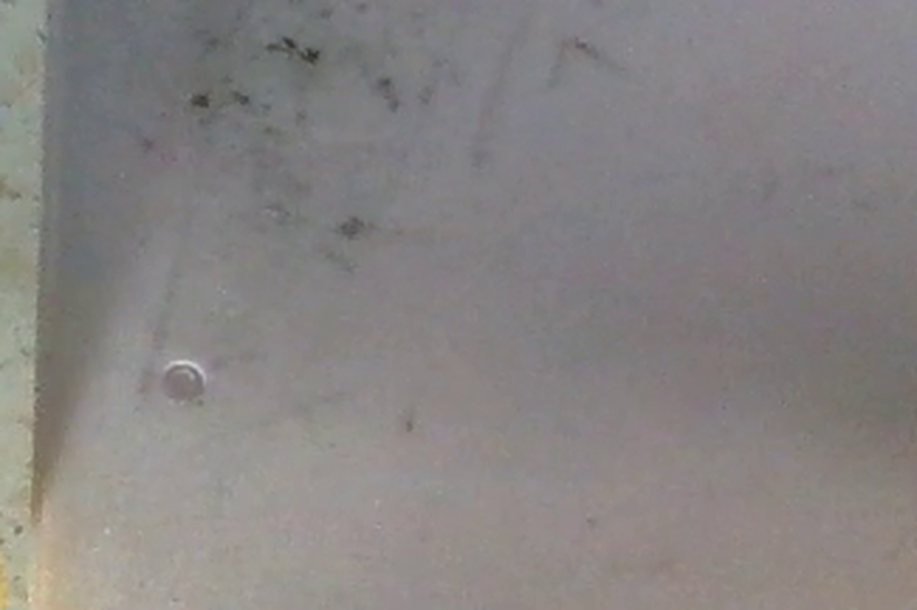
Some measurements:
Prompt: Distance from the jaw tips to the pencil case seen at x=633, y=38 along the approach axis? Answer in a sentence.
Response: Projected onto the approach axis, the distance from the fingertips to the pencil case comes to 21 millimeters.

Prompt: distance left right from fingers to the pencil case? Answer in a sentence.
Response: Laterally, the pencil case lies away from the gripper tips by 8 millimeters right.

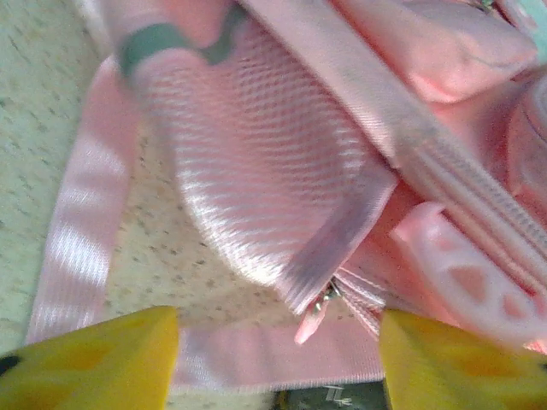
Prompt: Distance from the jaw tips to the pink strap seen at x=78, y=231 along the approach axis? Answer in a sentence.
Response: Projected onto the approach axis, the distance from the fingertips to the pink strap seen at x=78, y=231 comes to 54 millimeters.

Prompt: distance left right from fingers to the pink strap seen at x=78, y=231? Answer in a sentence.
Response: Laterally, the pink strap seen at x=78, y=231 lies away from the gripper tips by 88 millimeters left.

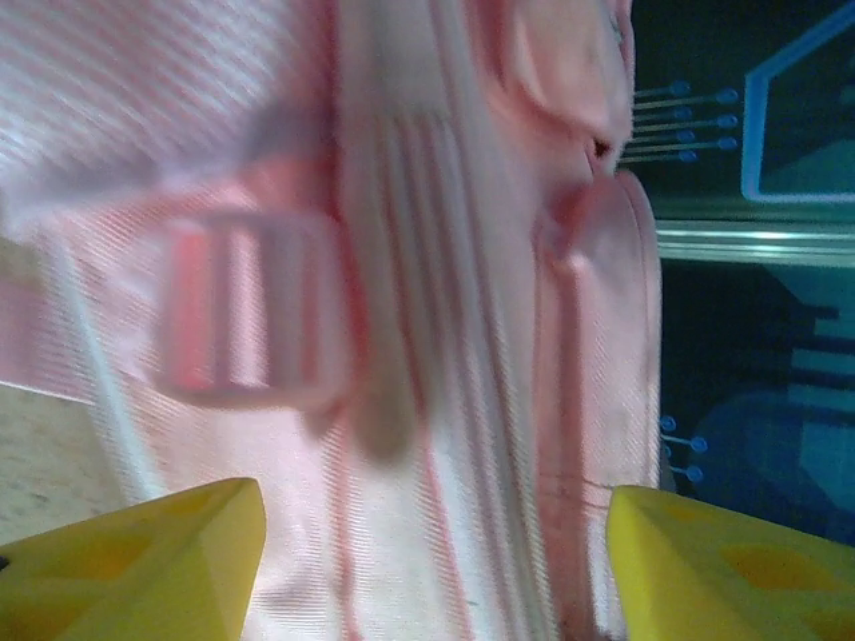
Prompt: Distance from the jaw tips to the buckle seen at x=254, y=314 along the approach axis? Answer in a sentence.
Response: Projected onto the approach axis, the distance from the fingertips to the buckle seen at x=254, y=314 comes to 30 millimeters.

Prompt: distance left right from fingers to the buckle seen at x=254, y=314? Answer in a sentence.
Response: Laterally, the buckle seen at x=254, y=314 lies away from the gripper tips by 38 millimeters left.

